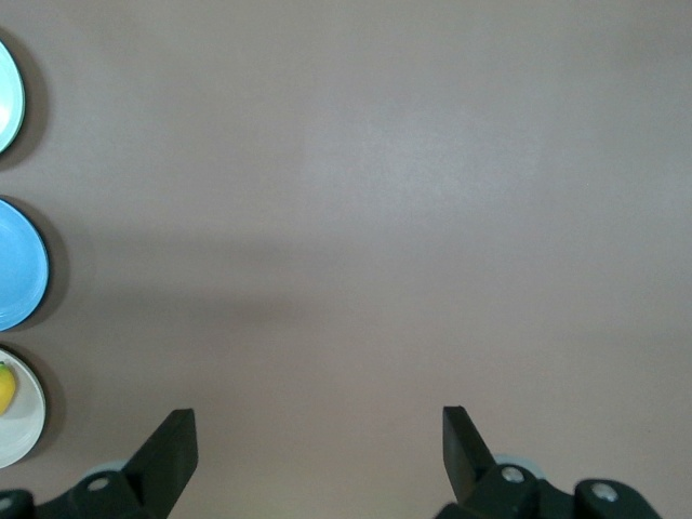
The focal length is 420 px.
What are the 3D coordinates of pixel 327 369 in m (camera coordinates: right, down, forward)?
(-0.033, 0.163, 0.630)

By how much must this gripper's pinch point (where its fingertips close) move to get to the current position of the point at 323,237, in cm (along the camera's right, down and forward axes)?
(-2.5, -9.4, 43.6)

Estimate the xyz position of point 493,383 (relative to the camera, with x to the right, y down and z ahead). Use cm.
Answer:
(22.3, 18.8, 64.2)

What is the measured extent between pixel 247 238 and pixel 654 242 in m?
0.600

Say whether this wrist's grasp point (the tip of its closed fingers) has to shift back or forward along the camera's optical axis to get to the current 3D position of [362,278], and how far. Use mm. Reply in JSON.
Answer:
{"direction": "forward", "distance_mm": 447}

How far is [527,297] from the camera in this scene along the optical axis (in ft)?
2.042

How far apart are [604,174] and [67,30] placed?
764 mm

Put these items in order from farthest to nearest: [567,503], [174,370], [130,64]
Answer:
[174,370] > [130,64] > [567,503]

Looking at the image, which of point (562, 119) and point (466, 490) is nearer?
point (466, 490)

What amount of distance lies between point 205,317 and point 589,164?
597 millimetres

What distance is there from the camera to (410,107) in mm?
576

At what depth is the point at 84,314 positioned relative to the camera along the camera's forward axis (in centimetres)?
60.6

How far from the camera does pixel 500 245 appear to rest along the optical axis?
609 millimetres

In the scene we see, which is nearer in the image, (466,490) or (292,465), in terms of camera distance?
(466,490)

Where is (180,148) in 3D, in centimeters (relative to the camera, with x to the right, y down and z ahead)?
(-23.3, -15.6, 57.6)

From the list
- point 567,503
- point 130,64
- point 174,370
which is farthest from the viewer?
point 174,370

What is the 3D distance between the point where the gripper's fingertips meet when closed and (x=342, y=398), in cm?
49.8

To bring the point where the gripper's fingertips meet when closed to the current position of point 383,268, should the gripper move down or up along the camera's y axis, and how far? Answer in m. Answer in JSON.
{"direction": "up", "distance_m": 0.049}

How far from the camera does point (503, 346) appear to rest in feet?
2.077

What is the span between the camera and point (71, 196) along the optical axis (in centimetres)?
58.1

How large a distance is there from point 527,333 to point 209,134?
1.789 ft

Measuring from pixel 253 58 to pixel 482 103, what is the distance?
0.319 meters

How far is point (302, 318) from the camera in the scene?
2.025 ft

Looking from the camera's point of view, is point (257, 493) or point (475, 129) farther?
point (257, 493)

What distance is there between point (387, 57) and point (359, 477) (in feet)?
2.058

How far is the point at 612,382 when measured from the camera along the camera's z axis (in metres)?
0.647

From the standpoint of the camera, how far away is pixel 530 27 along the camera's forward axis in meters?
0.564
